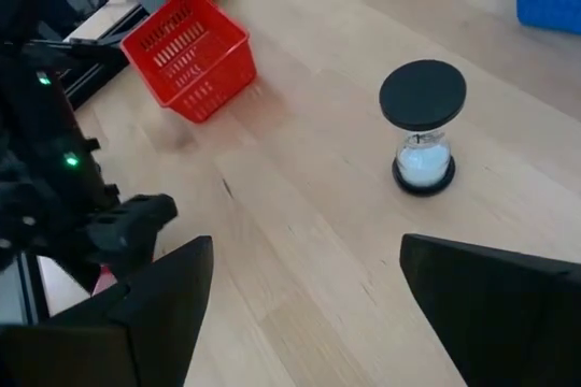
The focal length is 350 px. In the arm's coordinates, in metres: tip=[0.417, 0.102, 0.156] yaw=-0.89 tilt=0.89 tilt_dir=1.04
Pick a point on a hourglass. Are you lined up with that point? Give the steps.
Hourglass: pixel (424, 86)
Spot straight below the gripper: (386, 313)
Offset right in the picture ≈ 0.048 m
Offset up in the picture ≈ 0.110 m
Picture right, in the arm's axes = (cos(yaw), sin(yaw)) = (cos(-0.89), sin(-0.89)) = (0.629, -0.777)
Picture up, in the arm's axes = (-sin(yaw), cos(yaw)) = (0.777, 0.629)
Move = offset right · picture right + offset up · picture up = 0.048 · (0.629, -0.777) + 0.110 · (0.777, 0.629) = (0.116, 0.032) m
Goal = tip + move = (0.417, 0.102) + (0.116, 0.032) = (0.533, 0.134) m
Length of the move = √(0.116² + 0.032²) = 0.120 m
Lined up (within 0.02 m)? 0.120 ≥ 0.02, so no
